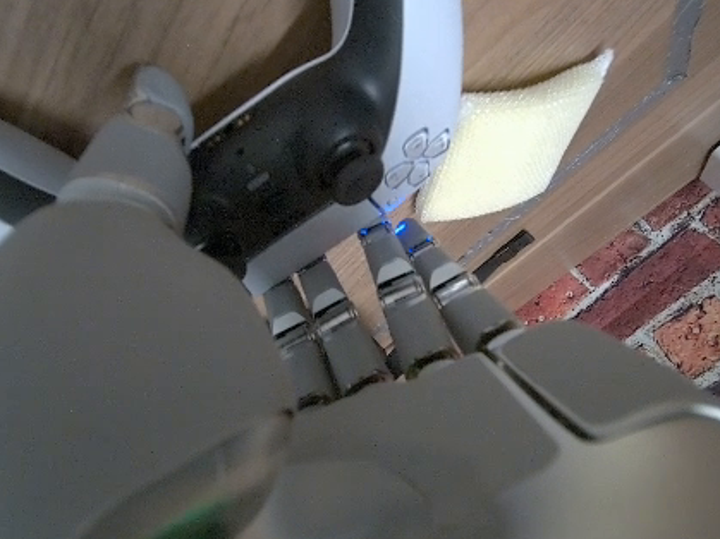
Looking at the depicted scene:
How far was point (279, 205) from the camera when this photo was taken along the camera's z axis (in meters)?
0.119

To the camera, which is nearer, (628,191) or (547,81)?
(547,81)

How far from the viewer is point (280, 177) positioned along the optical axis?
11.4cm

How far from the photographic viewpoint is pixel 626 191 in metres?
0.422

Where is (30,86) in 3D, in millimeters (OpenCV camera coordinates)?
(-97, -49, 110)

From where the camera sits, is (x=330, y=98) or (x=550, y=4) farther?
(x=550, y=4)

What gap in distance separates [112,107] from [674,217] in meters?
0.626

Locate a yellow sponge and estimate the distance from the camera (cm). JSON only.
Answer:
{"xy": [514, 129], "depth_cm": 20.8}

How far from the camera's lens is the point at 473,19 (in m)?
0.173

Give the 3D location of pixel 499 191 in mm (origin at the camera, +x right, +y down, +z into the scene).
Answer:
(84, -43, 241)

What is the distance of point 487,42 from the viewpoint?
18.5 cm

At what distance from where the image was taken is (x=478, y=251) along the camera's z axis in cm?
35.2

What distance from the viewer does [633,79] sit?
0.884ft

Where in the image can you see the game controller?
(315,129)

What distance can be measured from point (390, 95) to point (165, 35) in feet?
0.238

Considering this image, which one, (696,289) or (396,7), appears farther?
(696,289)

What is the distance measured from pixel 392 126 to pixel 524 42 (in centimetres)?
12.7

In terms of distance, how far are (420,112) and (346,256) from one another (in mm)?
148

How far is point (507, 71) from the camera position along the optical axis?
0.674 ft
